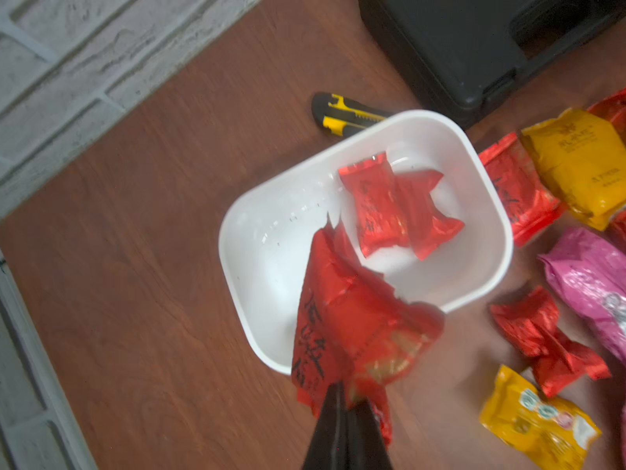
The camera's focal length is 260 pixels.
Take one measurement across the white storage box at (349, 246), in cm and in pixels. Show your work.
Real size ≈ 25.3 cm
Edges: (233, 301), (490, 182)
Size in the image = √((490 - 233)² + (301 - 182)²) = 283 px
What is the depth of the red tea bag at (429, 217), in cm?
26.3
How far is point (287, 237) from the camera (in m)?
0.318
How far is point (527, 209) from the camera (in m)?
0.256
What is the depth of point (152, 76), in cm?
35.8
